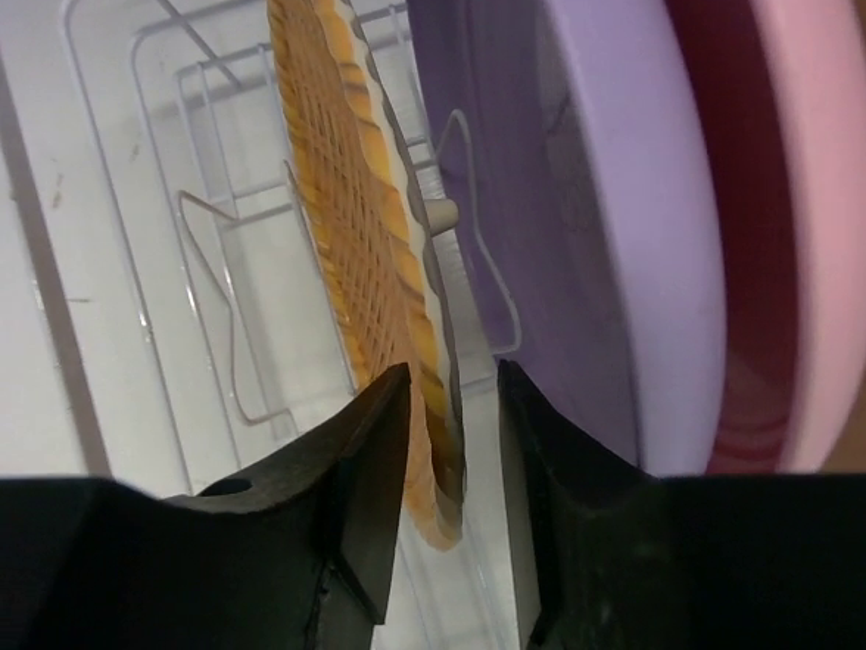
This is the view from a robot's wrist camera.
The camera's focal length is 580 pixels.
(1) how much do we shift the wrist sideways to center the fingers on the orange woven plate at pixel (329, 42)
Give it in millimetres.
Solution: Best guess: 21 millimetres left.
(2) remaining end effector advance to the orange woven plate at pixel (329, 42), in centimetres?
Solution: The orange woven plate at pixel (329, 42): 2.1 centimetres.
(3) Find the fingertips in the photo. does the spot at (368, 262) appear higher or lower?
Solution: The spot at (368, 262) is higher in the photo.
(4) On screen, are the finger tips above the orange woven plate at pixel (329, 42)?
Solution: No.
